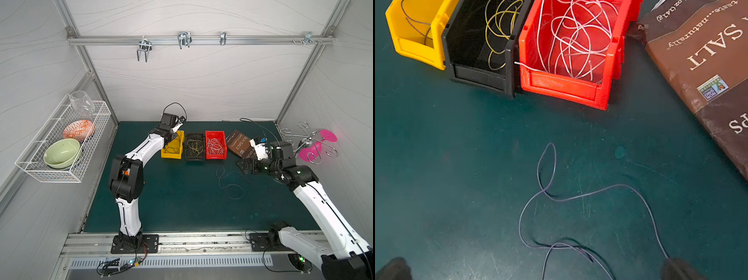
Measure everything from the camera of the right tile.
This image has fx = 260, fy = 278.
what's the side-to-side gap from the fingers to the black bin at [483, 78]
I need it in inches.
Left 3.0 inches

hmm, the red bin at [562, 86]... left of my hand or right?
Right

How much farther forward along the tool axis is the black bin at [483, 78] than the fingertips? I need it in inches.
Approximately 12.1 inches

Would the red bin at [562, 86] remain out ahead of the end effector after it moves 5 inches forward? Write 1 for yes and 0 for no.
1

